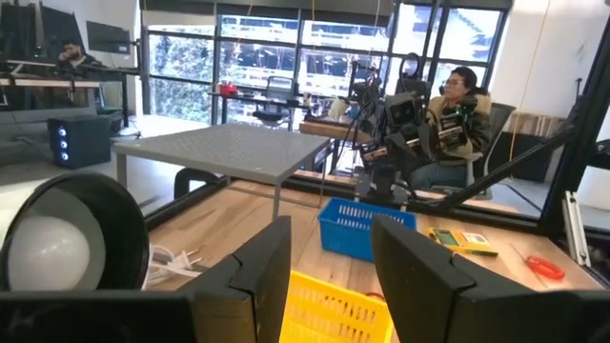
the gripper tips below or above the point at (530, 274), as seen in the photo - Above
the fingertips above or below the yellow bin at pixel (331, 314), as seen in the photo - Above
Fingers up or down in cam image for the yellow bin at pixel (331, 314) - Down
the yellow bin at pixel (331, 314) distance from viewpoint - 32.3 cm
